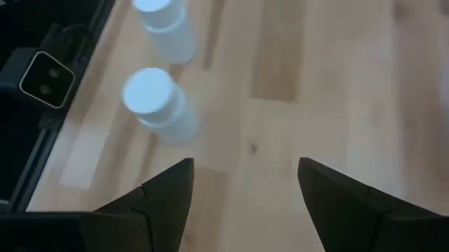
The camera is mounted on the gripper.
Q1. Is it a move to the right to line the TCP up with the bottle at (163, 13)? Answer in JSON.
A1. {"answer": false}

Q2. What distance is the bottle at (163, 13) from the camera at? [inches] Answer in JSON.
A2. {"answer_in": 7.2}

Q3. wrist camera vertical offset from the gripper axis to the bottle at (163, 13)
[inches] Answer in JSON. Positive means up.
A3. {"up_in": 3.1}

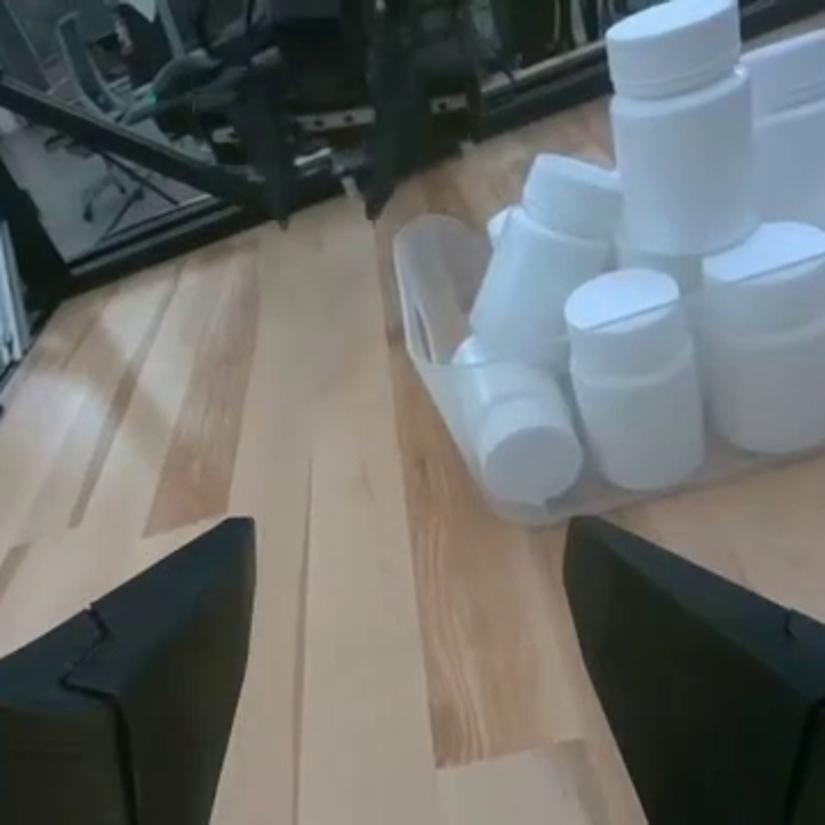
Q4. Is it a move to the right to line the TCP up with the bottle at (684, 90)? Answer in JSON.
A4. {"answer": true}

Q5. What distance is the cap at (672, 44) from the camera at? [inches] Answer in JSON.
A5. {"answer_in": 8.2}

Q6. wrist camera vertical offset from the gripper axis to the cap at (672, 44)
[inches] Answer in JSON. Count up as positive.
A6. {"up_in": 3.2}

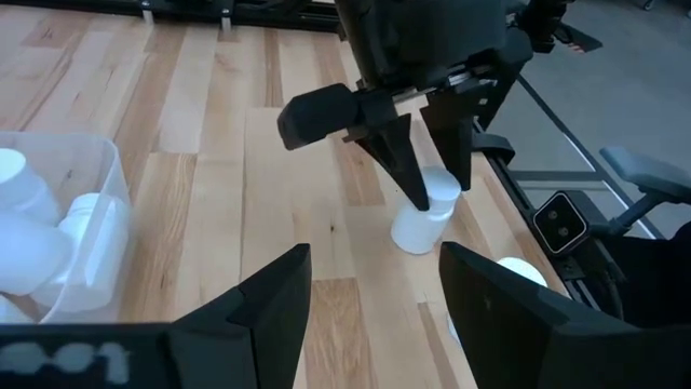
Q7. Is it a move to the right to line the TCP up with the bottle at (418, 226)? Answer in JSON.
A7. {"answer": true}

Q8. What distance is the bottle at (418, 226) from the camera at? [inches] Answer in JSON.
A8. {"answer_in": 11.0}

